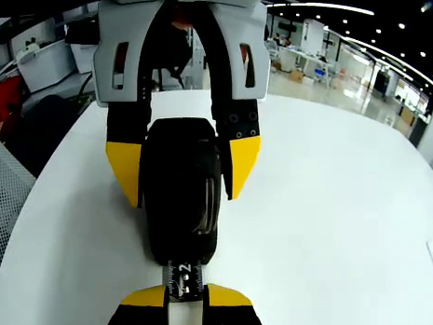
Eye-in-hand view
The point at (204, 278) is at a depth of 12.7 centimetres.
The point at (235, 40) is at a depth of 9.1 centimetres.
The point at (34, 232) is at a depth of 12.6 centimetres.
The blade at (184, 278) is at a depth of 11.1 centimetres.
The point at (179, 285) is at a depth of 10.6 centimetres.
